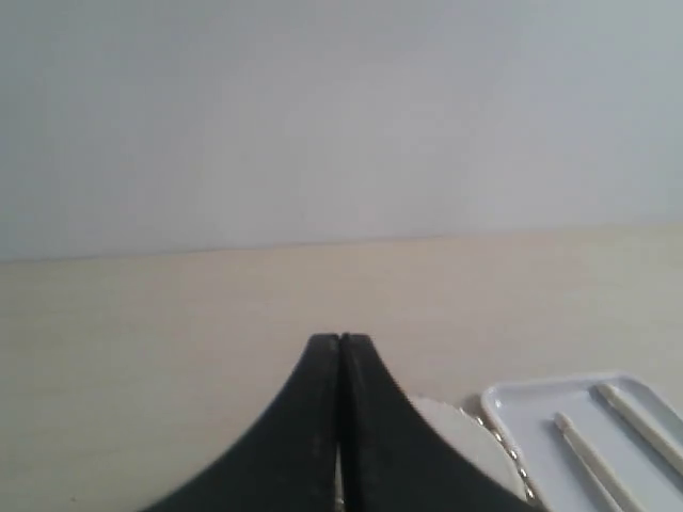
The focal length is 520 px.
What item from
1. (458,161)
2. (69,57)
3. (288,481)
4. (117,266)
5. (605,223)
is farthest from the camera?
(605,223)

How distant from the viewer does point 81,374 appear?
1.564ft

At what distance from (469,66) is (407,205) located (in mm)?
198

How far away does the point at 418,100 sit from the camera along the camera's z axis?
65.9cm

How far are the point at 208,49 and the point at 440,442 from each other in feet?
1.80

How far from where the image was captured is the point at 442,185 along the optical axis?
0.74m

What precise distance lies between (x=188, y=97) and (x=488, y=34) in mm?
363

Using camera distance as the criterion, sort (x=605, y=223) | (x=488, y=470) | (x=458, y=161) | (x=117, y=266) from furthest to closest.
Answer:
(x=605, y=223)
(x=458, y=161)
(x=117, y=266)
(x=488, y=470)

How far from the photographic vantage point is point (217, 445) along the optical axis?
0.43 meters

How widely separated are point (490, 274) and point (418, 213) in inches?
5.09

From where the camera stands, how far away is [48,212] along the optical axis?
23.41 inches

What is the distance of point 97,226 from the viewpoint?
61.9 centimetres

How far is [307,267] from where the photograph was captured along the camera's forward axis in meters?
0.68

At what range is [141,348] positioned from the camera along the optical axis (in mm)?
514

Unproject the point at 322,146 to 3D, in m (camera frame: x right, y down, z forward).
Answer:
(-0.021, -0.107, 0.653)

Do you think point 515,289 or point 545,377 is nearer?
point 545,377

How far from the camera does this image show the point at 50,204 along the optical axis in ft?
1.94

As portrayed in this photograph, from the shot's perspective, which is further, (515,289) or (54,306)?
(515,289)

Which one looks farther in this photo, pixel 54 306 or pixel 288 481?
pixel 54 306

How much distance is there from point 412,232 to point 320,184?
0.17 metres

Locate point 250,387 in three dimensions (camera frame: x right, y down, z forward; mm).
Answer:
(-82, 143, 484)

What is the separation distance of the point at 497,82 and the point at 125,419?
1.871 ft

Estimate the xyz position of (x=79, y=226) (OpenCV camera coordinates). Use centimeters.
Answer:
(-30.1, -0.7, 61.3)
